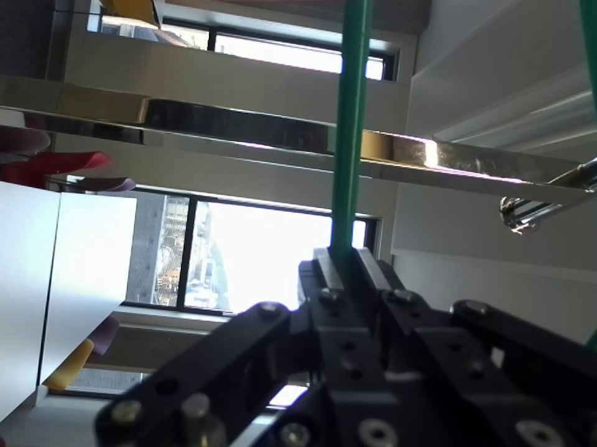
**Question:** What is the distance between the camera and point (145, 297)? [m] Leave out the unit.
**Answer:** 4.66

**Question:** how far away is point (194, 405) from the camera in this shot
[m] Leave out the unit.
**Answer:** 0.09

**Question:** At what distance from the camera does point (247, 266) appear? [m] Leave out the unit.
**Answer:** 4.72

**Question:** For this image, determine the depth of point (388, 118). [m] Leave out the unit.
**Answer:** 4.03

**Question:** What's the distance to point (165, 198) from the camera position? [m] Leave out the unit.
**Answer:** 4.55

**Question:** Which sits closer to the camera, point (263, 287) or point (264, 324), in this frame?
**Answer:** point (264, 324)

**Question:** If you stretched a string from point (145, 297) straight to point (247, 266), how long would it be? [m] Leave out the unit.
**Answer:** 1.12

